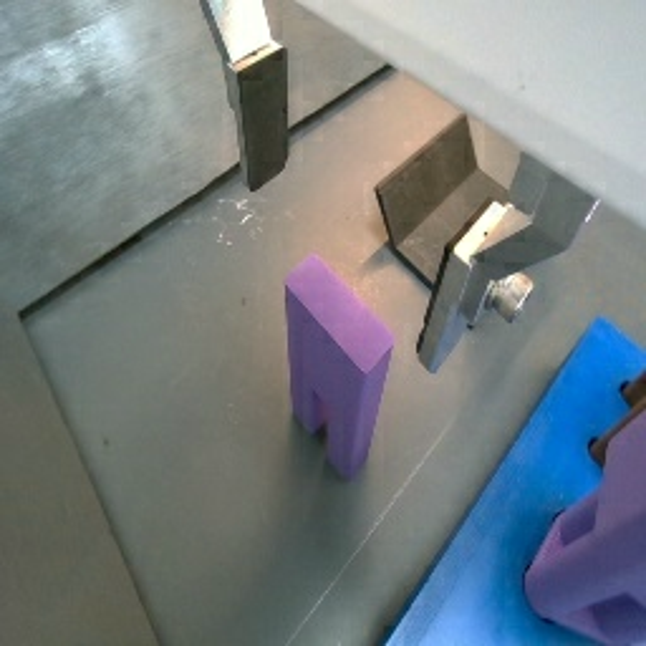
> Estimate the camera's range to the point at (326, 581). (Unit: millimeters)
Close to 219 mm.
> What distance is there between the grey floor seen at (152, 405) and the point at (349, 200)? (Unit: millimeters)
I get 209 mm.
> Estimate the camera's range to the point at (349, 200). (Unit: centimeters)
About 35.7 cm from the camera.
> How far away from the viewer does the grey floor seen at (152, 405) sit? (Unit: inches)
Looks like 10.4 in.
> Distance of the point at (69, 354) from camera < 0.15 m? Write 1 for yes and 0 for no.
0
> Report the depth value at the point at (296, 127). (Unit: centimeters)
It's 40.4 cm away.
